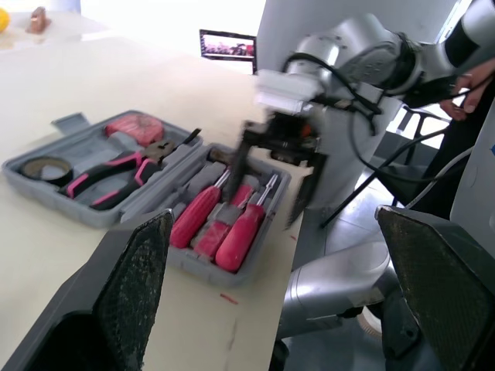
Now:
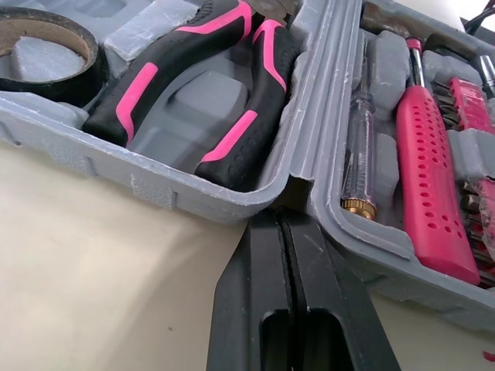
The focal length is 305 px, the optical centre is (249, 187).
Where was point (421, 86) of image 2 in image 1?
[217, 186]
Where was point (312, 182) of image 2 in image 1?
[124, 212]
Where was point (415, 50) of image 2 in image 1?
[227, 170]
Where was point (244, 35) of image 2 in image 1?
[134, 168]
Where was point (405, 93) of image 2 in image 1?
[207, 189]
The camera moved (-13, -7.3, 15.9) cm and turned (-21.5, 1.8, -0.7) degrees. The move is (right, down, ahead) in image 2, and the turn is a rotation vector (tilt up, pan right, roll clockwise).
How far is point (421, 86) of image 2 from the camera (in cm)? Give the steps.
Same point in image 1: (217, 186)
Lens distortion: small
With the camera's turn undone = (217, 186) rotated by (21.5, -1.8, 0.7) degrees = (205, 65)
Disparity in x = 205 - 421 = -216 px
Pixels from centre = 205 - 249 = -44 px
Depth = (focal length × move right - pixels from centre × move ahead) / disparity = (305 × (-13) - (-44) × 15.9) / (-216) = (-3965 - (-699.6)) / (-216) = -3265.4 / (-216) = 15.1 cm
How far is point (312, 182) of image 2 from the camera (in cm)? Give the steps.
Same point in image 1: (124, 212)
Lens distortion: small
With the camera's turn undone = (124, 212) rotated by (21.5, -1.8, 0.7) degrees = (107, 93)
Disparity in x = 107 - 312 = -205 px
Pixels from centre = 107 - 249 = -142 px
Depth = (focal length × move right - pixels from centre × move ahead) / disparity = (305 × (-13) - (-142) × 15.9) / (-205) = (-3965 - (-2257.8)) / (-205) = -1707.2 / (-205) = 8.3 cm
